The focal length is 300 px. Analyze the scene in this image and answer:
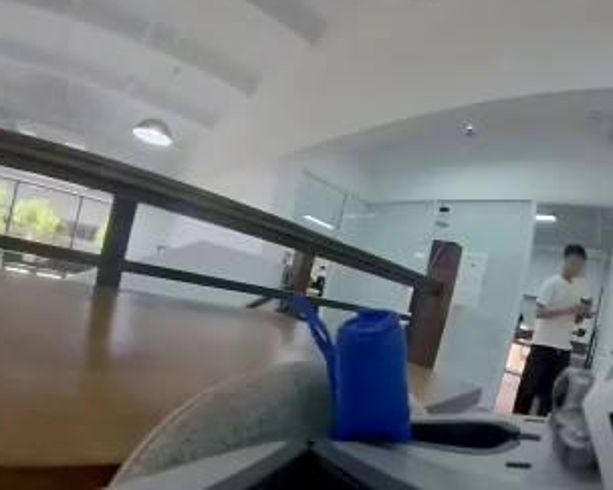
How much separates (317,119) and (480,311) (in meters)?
2.71

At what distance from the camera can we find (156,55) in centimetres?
380.4

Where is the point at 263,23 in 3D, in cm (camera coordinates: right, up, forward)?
(-49.0, 263.9, 328.7)

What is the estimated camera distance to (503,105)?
1641 millimetres

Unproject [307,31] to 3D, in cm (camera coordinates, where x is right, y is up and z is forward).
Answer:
(2.0, 253.8, 333.7)

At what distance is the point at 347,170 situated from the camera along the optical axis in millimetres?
4580

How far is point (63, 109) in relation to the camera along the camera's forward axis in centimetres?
460.6

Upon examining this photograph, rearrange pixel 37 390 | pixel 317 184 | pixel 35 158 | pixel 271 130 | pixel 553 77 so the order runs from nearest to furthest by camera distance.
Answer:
pixel 37 390, pixel 35 158, pixel 553 77, pixel 271 130, pixel 317 184

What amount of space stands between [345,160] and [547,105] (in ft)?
10.45

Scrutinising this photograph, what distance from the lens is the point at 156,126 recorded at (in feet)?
11.78

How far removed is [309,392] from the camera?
0.508 feet

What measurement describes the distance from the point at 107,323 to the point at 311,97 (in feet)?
10.96

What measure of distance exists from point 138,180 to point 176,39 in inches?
160.40

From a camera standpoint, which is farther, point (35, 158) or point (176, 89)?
point (176, 89)

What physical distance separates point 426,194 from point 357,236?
1.26 meters

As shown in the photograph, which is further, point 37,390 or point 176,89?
point 176,89

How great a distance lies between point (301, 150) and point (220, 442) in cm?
320.0

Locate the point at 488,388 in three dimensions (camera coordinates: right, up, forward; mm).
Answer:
(1997, -1485, 2775)

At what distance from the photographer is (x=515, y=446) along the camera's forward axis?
110mm

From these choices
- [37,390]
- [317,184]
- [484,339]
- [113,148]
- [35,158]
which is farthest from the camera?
[113,148]

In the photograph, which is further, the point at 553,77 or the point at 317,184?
the point at 317,184

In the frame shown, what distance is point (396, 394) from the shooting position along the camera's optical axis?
14.7 cm

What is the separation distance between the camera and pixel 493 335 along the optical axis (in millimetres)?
2943
